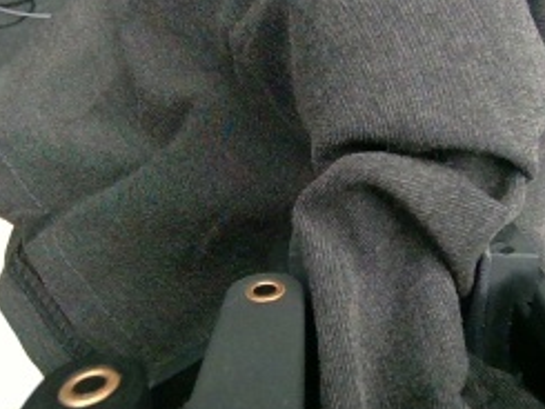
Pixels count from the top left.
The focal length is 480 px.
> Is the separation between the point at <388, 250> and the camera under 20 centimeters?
Yes.
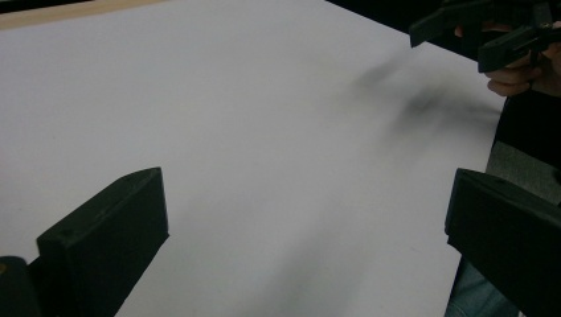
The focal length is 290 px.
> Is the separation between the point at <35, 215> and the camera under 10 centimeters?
No.
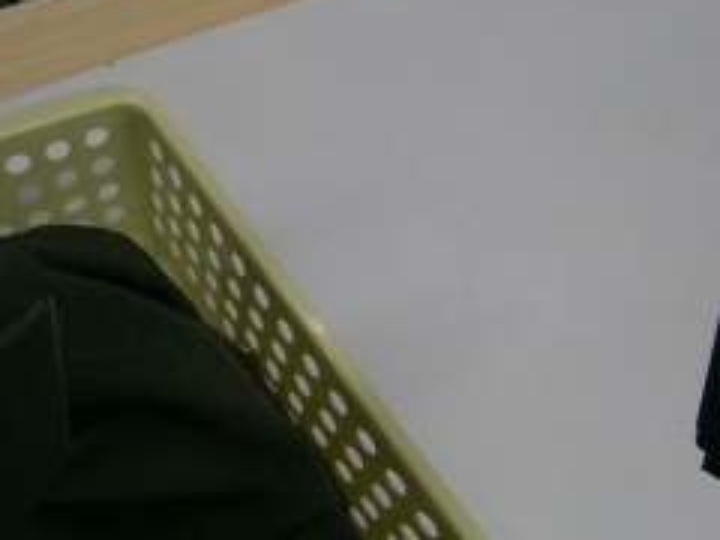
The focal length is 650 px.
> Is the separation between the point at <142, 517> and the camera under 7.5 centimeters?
No.
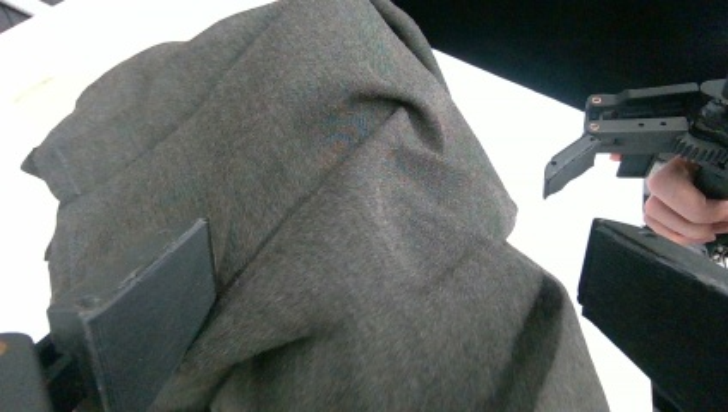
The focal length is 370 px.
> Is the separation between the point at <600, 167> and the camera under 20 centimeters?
No.
